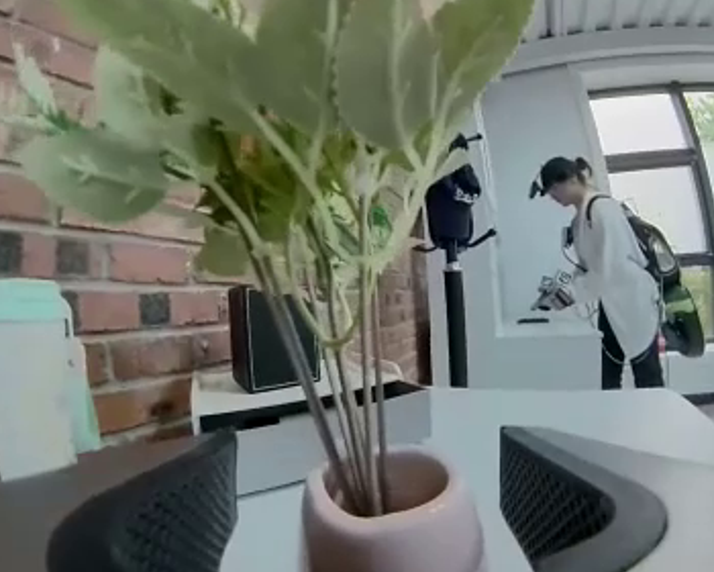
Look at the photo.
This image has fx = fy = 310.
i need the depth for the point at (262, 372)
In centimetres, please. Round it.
Maybe 33 centimetres.

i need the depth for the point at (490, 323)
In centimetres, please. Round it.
Maybe 103 centimetres.

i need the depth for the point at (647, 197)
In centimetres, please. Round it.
Maybe 182 centimetres.

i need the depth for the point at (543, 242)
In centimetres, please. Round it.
Maybe 199 centimetres.

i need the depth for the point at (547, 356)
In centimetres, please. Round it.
Maybe 93 centimetres.

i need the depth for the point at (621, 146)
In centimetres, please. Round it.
Maybe 190 centimetres.

